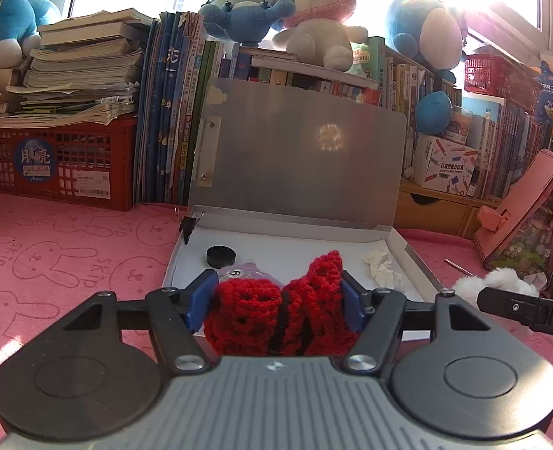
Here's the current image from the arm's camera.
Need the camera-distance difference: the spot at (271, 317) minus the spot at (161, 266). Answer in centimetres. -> I'd say -18.5 centimeters.
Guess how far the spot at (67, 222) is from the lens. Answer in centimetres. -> 33.0 centimeters or so.
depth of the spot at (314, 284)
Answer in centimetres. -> 12.8 centimeters or so.
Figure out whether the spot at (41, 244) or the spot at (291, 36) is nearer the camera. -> The spot at (41, 244) is in front.
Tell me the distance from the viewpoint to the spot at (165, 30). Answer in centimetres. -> Roughly 31.3 centimeters from the viewpoint.
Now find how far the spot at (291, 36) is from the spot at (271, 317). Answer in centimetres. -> roughly 45.9 centimeters
